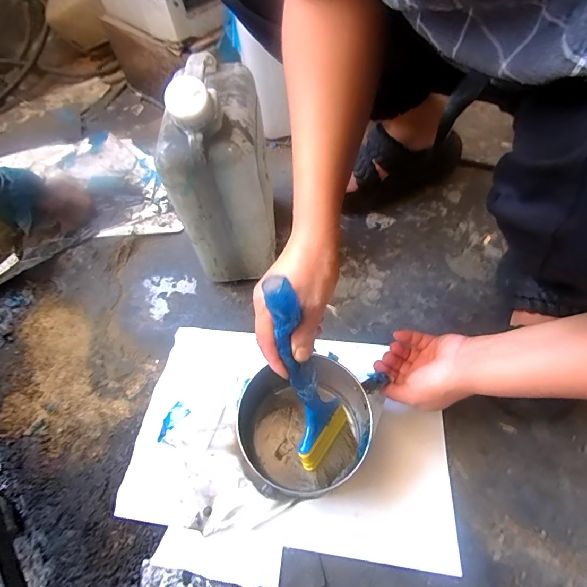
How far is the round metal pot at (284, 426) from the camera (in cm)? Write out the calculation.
Endpoints: (313, 353), (313, 497)
Physical size ~ 16.5 cm
Apparent size = 497 - 353 = 144 px
Focal length ~ 360 px
Distance = focal length * physical size / apparent size = 360 * 16.5 / 144 = 41.2 cm
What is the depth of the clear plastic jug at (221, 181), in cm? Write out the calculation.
Endpoints: (197, 53), (227, 283)
Physical size ~ 31.5 cm
Apparent size = sqrt((227 - 197)**2 + (283 - 53)**2) = 232 px
Distance = focal length * physical size / apparent size = 360 * 31.5 / 232 = 48.9 cm
